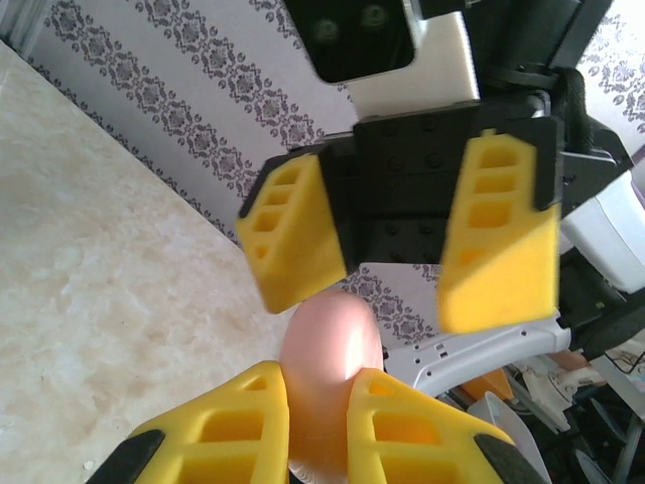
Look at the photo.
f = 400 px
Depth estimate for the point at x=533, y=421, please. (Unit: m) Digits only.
1.222
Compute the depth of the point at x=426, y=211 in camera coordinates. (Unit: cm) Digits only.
17.4
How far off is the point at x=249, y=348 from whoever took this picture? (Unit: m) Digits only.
0.556
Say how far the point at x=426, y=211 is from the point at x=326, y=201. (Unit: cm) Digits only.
4.6
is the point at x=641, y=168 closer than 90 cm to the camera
yes
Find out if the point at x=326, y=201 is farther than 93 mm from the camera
yes
